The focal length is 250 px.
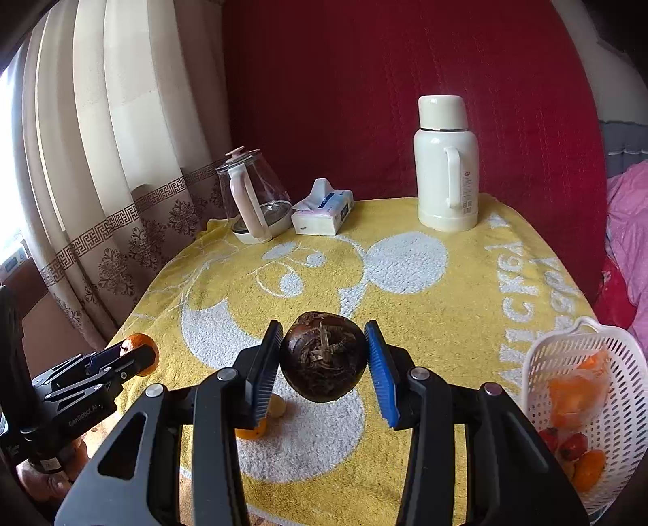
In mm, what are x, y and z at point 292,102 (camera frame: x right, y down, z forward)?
(-122, -702, 900)

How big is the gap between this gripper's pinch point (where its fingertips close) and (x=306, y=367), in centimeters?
3.0

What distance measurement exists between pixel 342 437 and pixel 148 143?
95.9cm

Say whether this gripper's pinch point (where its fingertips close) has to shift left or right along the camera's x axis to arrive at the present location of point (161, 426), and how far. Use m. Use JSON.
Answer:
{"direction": "left", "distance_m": 0.048}

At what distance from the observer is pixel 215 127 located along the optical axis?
3.065 ft

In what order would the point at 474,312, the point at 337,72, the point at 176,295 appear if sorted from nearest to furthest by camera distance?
the point at 474,312, the point at 176,295, the point at 337,72

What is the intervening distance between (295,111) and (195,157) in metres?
0.462

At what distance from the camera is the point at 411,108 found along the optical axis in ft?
2.479

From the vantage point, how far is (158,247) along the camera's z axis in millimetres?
764

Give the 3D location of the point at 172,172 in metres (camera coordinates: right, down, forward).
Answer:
(-0.530, -0.331, 0.732)

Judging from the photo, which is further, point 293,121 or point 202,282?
point 293,121

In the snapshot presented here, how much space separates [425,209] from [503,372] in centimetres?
32.8

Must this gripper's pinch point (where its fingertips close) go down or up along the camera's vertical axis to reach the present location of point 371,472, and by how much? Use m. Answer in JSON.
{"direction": "down", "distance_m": 0.134}

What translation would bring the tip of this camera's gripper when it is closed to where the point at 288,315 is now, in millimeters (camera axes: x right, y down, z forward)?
(-46, 32, 204)

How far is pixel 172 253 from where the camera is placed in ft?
2.678

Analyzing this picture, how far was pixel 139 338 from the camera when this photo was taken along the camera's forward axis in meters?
0.169

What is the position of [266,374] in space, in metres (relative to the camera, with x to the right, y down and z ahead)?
(-0.021, 0.042, 0.087)

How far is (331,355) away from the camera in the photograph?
101 mm

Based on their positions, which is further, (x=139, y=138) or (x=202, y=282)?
(x=139, y=138)

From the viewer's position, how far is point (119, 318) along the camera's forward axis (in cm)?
52.5

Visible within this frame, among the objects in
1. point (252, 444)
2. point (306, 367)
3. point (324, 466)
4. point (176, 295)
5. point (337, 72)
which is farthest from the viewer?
point (337, 72)

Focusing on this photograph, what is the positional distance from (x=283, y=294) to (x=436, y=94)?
0.903 metres

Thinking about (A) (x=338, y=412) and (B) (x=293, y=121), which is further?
(B) (x=293, y=121)

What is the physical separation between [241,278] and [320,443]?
31.8 centimetres

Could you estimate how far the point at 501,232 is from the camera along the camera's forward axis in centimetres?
36.9

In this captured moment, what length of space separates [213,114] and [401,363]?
122.3 cm

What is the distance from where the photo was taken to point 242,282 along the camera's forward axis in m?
0.422
